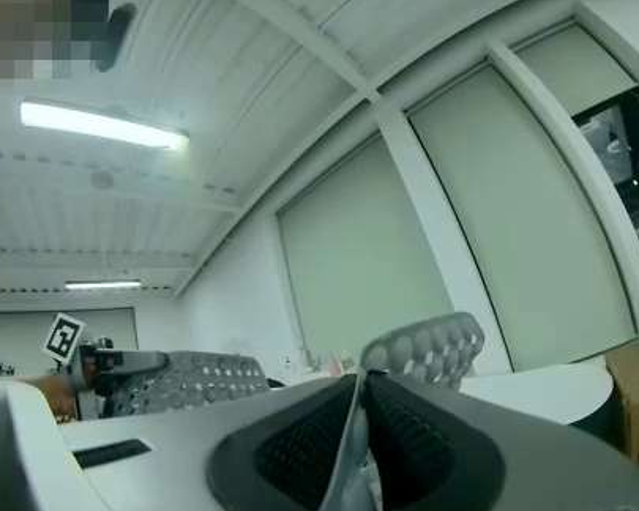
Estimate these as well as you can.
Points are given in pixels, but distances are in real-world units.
The vector from the spot at pixel (183, 216) to the spot at pixel (373, 73) has a length of 2.69 m.
The camera is separated from the spot at pixel (417, 302) by 1.42 m.
Looking at the spot at pixel (396, 32) and the spot at pixel (227, 167), what sits nearer the lens is the spot at pixel (396, 32).
Looking at the spot at pixel (183, 216) and the spot at pixel (589, 245), what sits nearer the lens is the spot at pixel (589, 245).
The depth of the spot at pixel (240, 227) is 2.70 m.
The real-world distance between the spot at pixel (227, 167) and the spot at pixel (417, 302) is approximately 2.21 m.
Seen from the camera, the spot at pixel (373, 73) lies at a depth of 1.48 m.
From the spot at pixel (240, 227) to the spot at pixel (589, 245) it is 3.01 m.
